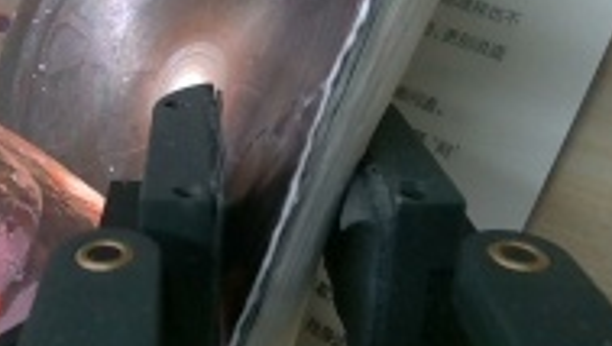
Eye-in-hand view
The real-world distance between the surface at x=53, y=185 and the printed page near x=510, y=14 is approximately 4.1 inches.
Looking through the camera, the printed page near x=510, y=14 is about 6.1 inches away.
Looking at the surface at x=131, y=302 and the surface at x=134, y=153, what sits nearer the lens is the surface at x=131, y=302.
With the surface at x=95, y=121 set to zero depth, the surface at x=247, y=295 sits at -1.8 inches.
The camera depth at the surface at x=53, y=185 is 5.6 inches.
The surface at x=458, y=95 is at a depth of 6.1 inches.
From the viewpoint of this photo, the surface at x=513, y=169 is 5.7 inches away.
